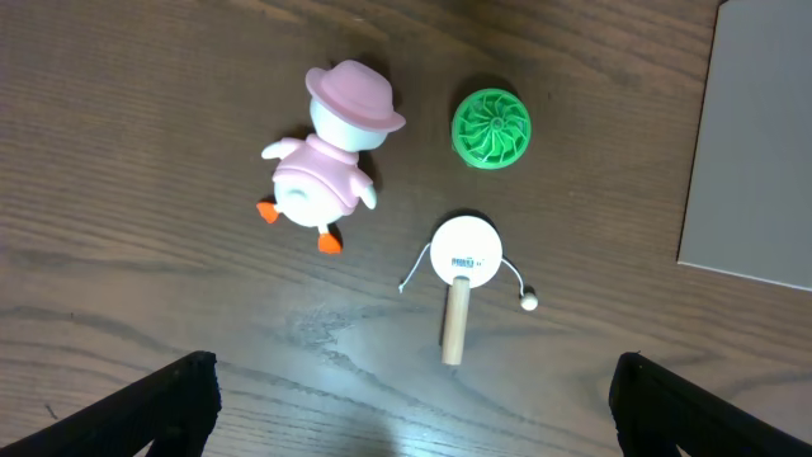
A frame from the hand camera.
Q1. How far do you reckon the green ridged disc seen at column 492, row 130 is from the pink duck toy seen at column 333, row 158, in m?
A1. 0.101m

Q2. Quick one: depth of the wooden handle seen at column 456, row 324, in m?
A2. 0.281m

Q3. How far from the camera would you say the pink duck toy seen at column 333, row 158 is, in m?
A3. 0.251m

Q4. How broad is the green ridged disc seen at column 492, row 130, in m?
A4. 0.052m

